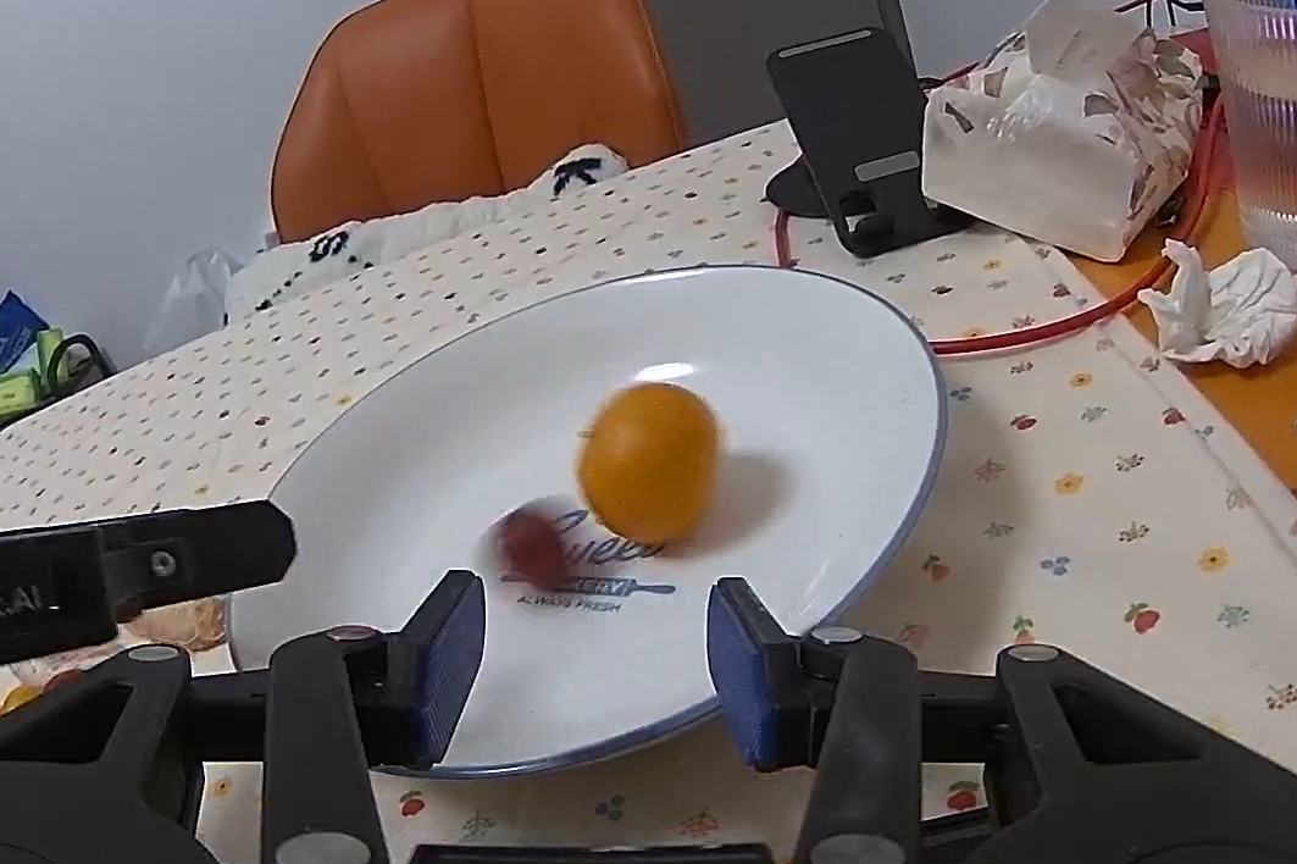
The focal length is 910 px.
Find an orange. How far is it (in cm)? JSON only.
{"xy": [650, 443], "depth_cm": 23.1}
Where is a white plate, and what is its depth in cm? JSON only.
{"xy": [820, 382], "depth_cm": 26.3}
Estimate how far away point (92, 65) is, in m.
1.596
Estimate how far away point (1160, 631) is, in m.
0.161
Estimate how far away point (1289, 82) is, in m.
0.226
